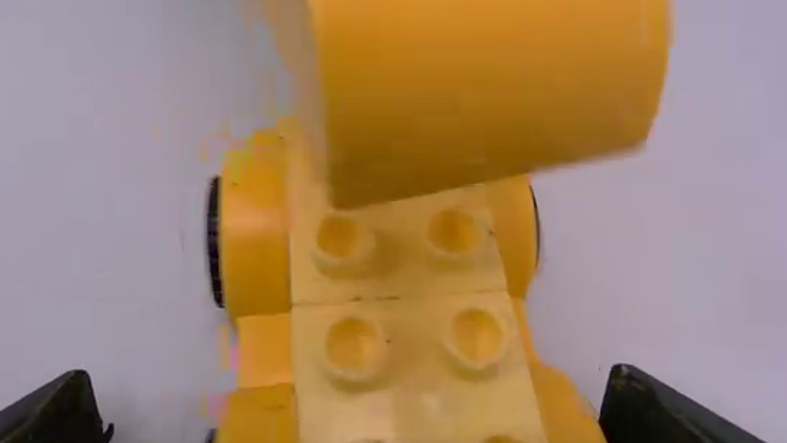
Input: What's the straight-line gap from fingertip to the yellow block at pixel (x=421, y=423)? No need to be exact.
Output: 0.03 m.
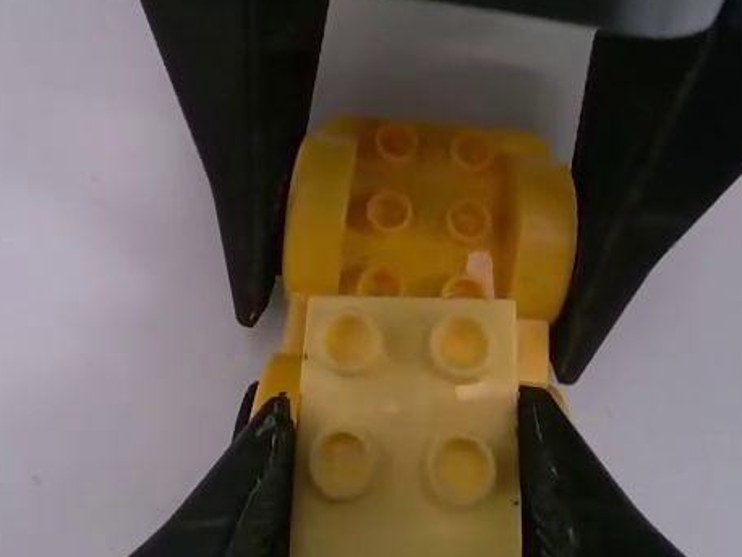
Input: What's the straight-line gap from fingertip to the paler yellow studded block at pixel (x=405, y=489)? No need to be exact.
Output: 0.01 m.
